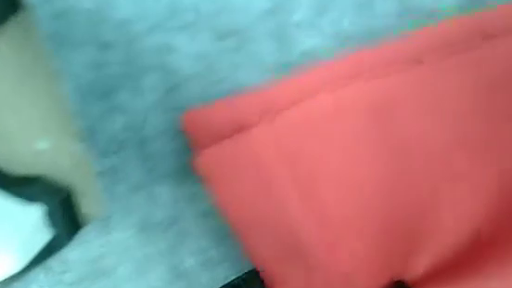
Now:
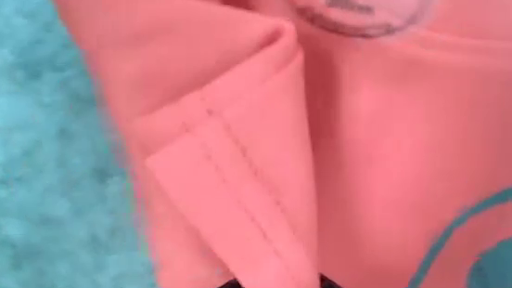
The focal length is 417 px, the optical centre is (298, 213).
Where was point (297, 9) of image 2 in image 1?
out of view
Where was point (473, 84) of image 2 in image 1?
out of view
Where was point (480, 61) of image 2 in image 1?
out of view
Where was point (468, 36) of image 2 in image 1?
out of view
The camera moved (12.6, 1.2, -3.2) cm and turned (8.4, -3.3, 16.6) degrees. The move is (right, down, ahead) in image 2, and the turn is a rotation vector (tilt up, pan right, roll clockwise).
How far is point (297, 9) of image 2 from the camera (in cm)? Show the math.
In image 1: out of view, so can't triangulate
Estimated depth ≈ 11.1 cm
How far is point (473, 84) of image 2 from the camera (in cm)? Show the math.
In image 1: out of view, so can't triangulate
Estimated depth ≈ 11.9 cm
